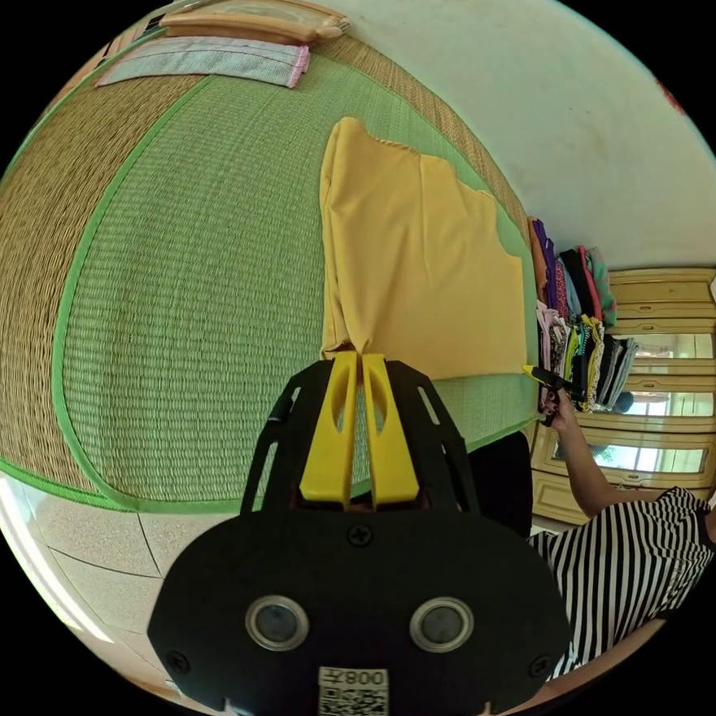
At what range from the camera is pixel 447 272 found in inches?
17.02

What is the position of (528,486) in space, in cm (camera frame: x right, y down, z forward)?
(60.1, 44.6, 59.0)

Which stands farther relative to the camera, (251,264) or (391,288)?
(391,288)

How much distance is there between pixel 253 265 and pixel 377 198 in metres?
0.25

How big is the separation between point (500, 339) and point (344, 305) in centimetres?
52.2

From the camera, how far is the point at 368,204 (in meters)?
0.32

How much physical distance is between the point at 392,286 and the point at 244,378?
245 millimetres

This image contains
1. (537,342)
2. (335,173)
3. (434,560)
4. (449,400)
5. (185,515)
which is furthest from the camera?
(537,342)

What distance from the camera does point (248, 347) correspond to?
0.22m

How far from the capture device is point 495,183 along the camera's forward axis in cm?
72.9

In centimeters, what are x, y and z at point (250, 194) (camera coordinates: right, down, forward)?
(-13.0, -19.9, 21.9)

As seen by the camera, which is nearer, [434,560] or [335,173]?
[434,560]

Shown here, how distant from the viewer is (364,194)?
0.32m

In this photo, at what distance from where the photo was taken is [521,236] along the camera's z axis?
904 millimetres

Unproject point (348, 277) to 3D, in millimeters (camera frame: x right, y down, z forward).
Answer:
(-12, -104, 285)

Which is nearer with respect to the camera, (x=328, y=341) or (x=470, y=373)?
(x=328, y=341)

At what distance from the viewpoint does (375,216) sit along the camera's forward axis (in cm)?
32.9

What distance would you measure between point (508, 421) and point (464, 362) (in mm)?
391

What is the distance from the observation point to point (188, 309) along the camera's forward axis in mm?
186

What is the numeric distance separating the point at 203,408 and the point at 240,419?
0.130 ft

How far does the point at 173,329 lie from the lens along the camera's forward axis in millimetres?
177

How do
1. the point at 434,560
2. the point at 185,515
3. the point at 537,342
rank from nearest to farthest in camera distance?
1. the point at 434,560
2. the point at 185,515
3. the point at 537,342

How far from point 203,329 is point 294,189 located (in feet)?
0.70
